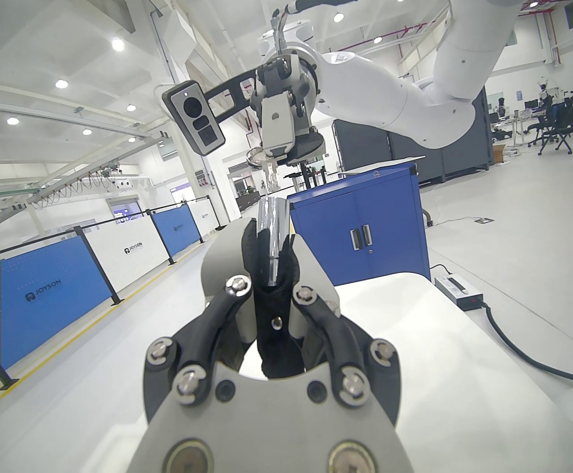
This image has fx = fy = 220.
**Question:** Is the separation between the lock at (271, 215) and the camera under 0.088 m? Return a boolean.
**Answer:** False

**Question:** Estimate the distance between the camera and point (136, 291). Reply in plain English.
**Answer:** About 3.31 m from the camera.

**Question:** What's the z-distance of point (136, 418) from the camera? Reply in plain English.
**Answer:** Estimated at 1.08 m.

**Question:** please estimate depth for point (145, 260)
Reply in plain English.
**Answer:** 3.77 m, roughly.

**Question:** If I'm looking through this camera, how far away is point (143, 221)? Reply in plain English.
**Answer:** Maybe 3.94 m.

**Question:** Does point (318, 310) sit beyond the 0.11 m mark from the camera? Return a boolean.
**Answer:** False

**Question:** Judging from the image, how far is the lock at (271, 215) from point (136, 291)? Reply in plain English.
**Answer:** 3.94 m

**Question:** Is point (102, 37) in excess of 2 m from the lens? Return a boolean.
**Answer:** True

